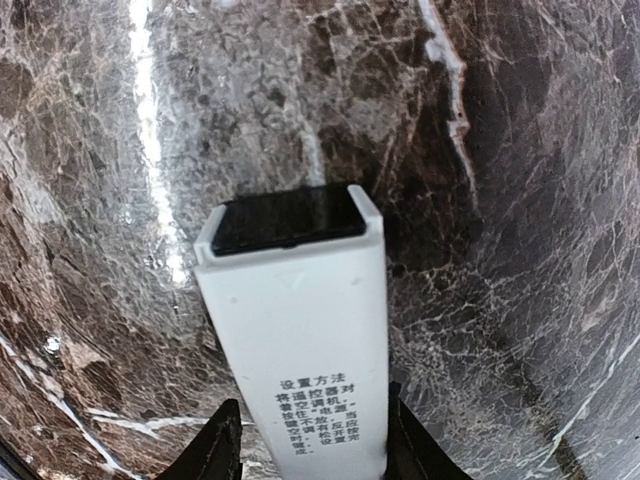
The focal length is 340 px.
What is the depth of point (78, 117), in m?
0.063
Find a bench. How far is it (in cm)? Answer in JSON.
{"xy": [520, 250], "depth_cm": 7.8}
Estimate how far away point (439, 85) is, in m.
0.062
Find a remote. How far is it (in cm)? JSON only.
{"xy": [300, 320], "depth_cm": 5.4}
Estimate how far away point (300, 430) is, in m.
0.067
